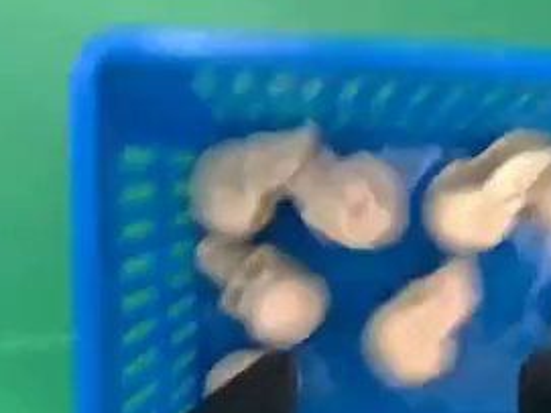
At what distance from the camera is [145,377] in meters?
0.135

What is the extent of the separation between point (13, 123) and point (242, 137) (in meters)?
0.058

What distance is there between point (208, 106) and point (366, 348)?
0.073m

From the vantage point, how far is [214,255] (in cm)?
16.2

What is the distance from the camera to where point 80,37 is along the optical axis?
0.563 ft

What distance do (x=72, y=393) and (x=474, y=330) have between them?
0.106m

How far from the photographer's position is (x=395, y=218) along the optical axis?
15.7 cm

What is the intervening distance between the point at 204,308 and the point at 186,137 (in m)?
0.043

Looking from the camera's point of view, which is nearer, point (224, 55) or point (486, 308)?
point (224, 55)

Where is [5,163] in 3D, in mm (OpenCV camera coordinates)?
(-66, -10, 173)

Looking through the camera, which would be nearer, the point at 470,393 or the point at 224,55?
the point at 224,55

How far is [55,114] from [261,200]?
5.8cm

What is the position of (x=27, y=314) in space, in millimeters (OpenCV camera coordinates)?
(-63, 28, 175)

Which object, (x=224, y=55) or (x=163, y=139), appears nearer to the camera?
(x=224, y=55)

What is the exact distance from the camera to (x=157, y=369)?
142mm

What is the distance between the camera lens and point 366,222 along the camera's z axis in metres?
0.154

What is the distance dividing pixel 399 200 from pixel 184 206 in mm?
51

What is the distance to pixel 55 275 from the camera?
17.3cm

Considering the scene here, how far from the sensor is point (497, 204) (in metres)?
0.152

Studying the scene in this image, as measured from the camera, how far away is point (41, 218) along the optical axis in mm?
173

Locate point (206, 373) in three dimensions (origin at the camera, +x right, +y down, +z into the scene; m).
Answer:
(-0.017, 0.043, 0.168)
